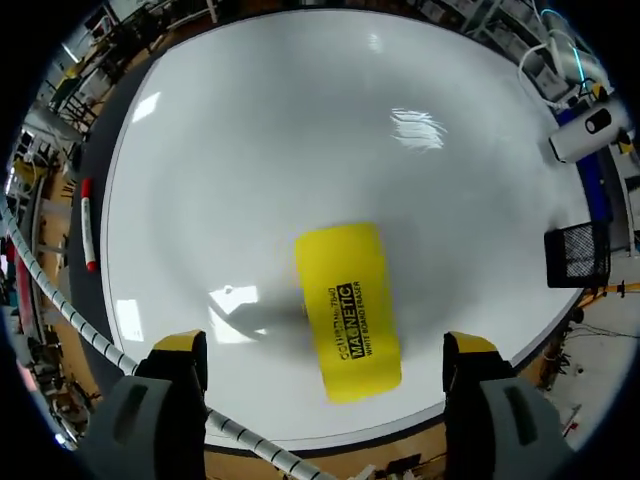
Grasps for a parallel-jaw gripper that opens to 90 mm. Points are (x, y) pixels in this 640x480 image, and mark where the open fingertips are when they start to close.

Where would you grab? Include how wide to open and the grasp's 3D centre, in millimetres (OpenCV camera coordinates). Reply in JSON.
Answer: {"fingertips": [[294, 325], [399, 301]], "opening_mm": 72, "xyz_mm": [15, 46, 132]}

